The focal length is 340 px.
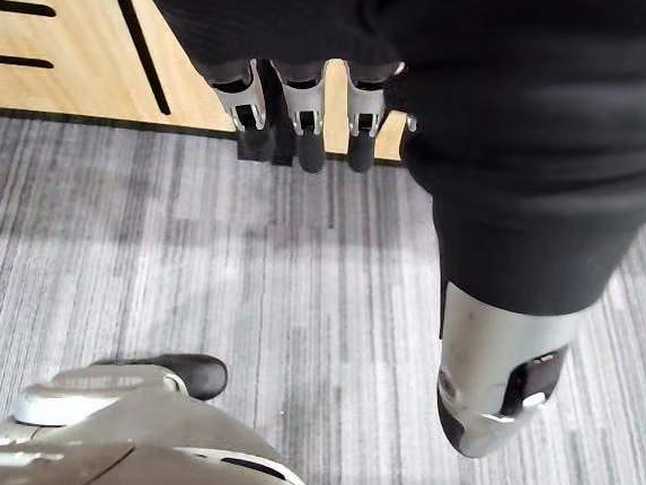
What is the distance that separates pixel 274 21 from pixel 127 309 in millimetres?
577

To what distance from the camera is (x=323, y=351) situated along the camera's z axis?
0.571 metres

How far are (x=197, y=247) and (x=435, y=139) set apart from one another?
22.74 inches

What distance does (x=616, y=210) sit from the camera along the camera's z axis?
2.19 inches

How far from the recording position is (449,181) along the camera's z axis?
0.206 feet

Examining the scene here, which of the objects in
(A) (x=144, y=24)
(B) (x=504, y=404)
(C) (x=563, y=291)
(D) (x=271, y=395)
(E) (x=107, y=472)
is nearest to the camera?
(C) (x=563, y=291)

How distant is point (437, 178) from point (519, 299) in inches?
1.22

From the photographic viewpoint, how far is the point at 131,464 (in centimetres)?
13.7

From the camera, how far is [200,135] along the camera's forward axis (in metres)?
0.644

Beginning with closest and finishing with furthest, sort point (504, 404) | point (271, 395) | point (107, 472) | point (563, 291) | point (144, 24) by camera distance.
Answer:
point (563, 291) < point (504, 404) < point (107, 472) < point (144, 24) < point (271, 395)

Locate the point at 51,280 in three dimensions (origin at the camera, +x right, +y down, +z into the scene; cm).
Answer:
(-41.5, 5.8, 54.5)

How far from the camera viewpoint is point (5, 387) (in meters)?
0.480

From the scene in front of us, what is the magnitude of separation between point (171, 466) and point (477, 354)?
129mm

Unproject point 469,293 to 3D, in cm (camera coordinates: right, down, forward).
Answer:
(3.4, 1.2, 7.6)

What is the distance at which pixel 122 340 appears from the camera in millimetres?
531

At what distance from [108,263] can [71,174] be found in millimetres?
168

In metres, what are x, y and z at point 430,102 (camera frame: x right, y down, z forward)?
(0.019, -0.025, 0.060)

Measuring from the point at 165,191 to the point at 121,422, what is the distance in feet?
1.631

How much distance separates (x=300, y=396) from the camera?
54.5 centimetres

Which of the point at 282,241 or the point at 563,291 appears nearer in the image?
the point at 563,291

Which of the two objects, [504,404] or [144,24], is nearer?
[504,404]

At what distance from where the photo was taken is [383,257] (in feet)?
2.077
